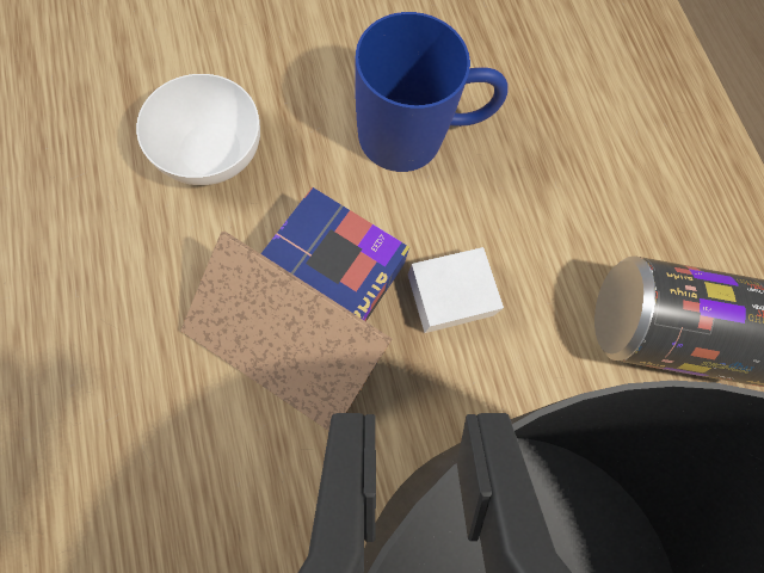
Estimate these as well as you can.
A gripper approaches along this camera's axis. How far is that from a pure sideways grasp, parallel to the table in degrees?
73

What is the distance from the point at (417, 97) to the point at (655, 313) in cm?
25.0

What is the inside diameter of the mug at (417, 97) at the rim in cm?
7.3

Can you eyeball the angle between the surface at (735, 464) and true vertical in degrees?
6

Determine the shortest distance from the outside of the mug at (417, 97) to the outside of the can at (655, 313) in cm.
14.6

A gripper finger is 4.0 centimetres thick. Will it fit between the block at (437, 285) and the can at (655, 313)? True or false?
True.

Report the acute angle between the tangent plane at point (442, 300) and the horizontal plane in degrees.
0

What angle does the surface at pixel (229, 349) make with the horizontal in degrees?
37

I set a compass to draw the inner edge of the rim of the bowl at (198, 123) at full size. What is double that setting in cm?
8.6

